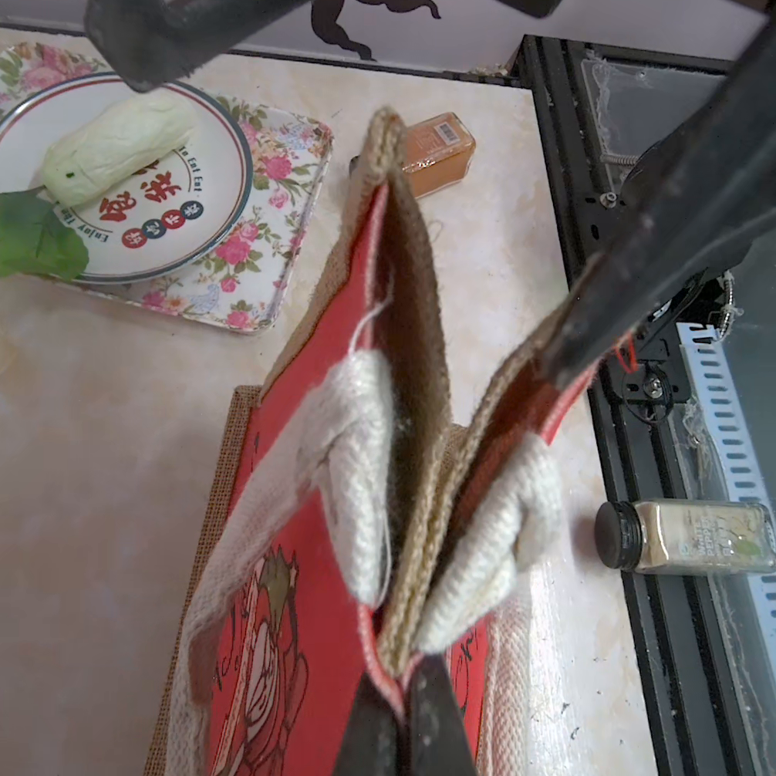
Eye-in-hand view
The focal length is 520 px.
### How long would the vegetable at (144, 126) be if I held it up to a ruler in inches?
Estimated 4.8 inches.

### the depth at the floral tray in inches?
15.9 inches, roughly.

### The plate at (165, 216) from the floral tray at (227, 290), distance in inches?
Looks like 3.1 inches.

